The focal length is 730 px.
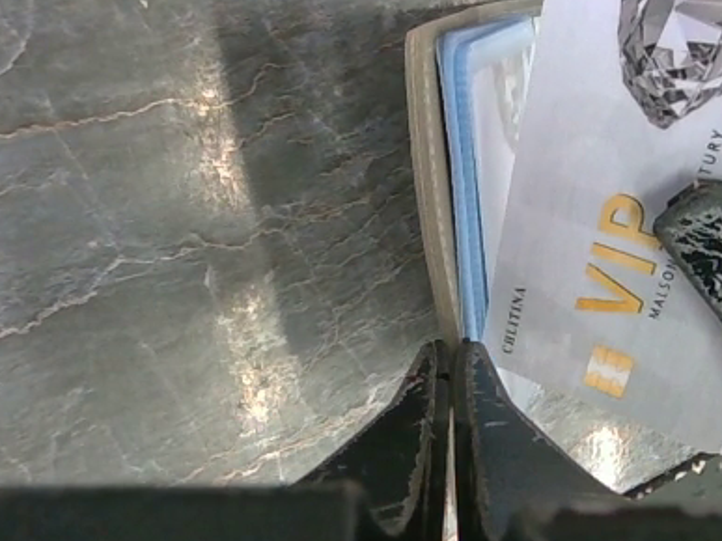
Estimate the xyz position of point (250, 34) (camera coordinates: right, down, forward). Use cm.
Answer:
(-2.4, -5.1, 16.3)

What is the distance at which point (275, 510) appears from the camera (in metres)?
0.034

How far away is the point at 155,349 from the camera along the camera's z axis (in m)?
0.172

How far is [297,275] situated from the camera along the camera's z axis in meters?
0.183

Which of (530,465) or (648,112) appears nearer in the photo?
(530,465)

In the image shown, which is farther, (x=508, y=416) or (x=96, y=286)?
(x=96, y=286)

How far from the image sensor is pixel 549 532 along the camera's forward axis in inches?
1.27

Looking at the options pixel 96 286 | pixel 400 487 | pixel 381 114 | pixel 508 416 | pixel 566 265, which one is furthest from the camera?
pixel 381 114

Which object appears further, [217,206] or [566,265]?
[217,206]

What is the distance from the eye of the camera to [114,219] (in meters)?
0.161

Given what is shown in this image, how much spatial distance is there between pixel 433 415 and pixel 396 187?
9.4cm

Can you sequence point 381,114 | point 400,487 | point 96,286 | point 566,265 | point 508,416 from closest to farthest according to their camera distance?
point 400,487
point 508,416
point 566,265
point 96,286
point 381,114

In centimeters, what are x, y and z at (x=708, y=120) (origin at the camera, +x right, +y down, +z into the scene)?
(5.5, -2.4, 11.1)

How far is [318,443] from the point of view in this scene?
19.9 centimetres

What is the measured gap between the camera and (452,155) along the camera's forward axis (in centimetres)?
13.7

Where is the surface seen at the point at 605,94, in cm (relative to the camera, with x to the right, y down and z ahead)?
(4.1, -2.9, 11.7)

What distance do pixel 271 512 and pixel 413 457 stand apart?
57mm

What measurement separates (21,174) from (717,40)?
129mm

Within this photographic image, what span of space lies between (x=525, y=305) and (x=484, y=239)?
1.6 cm

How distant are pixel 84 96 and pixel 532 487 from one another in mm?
119

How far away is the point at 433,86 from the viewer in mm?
135

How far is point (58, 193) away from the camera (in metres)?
0.155

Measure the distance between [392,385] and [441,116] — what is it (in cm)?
9.2
